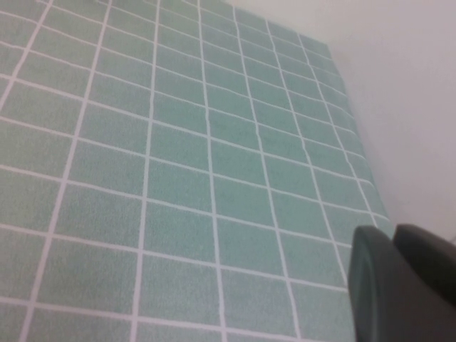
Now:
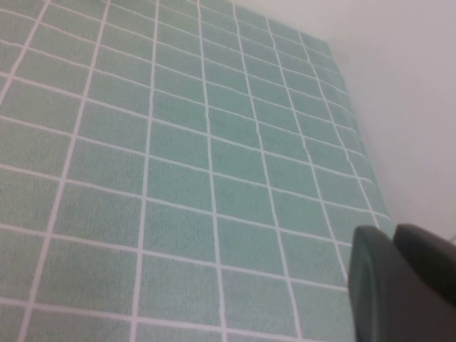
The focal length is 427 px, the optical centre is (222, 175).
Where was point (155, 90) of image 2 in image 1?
[156, 92]
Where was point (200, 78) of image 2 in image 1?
[200, 80]
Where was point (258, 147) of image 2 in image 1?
[257, 148]
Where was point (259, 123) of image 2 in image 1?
[259, 125]
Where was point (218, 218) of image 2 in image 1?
[218, 219]
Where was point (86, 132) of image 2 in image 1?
[87, 133]
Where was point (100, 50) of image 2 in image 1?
[101, 52]
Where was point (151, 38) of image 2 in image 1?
[151, 41]
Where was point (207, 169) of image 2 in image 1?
[207, 170]
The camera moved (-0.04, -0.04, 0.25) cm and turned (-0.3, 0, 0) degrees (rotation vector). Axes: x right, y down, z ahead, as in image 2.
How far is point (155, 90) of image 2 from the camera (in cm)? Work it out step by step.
In image 1: (156, 92)
Lens distortion: small
With the camera's turn undone = (156, 92) rotated by (0.3, 0, 0) degrees = (156, 90)
Parallax in x = 156 - 155 = 1 px, too small to triangulate
Estimated depth ≈ 35.4 cm
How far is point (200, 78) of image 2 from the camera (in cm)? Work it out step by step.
In image 1: (200, 80)
Lens distortion: small
With the camera's turn undone = (200, 80) rotated by (0.3, 0, 0) degrees = (200, 78)
Parallax in x = 200 - 200 = 0 px, too small to triangulate
Estimated depth ≈ 40.7 cm
